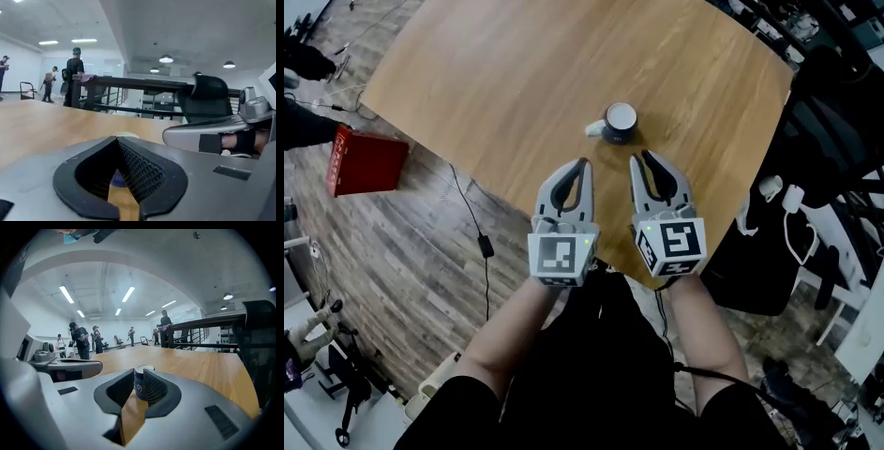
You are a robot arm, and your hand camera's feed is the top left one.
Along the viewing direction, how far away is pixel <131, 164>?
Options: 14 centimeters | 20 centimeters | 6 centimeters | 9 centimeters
9 centimeters

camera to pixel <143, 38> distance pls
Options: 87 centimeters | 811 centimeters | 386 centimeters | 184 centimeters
386 centimeters

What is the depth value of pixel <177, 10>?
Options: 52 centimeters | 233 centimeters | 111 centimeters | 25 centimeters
233 centimeters

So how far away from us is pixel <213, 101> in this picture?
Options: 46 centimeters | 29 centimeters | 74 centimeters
74 centimeters

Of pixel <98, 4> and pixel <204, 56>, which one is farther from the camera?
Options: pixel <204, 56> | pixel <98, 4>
pixel <204, 56>

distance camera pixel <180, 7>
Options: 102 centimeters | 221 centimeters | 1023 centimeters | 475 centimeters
221 centimeters

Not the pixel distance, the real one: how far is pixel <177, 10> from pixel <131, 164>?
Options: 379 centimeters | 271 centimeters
379 centimeters

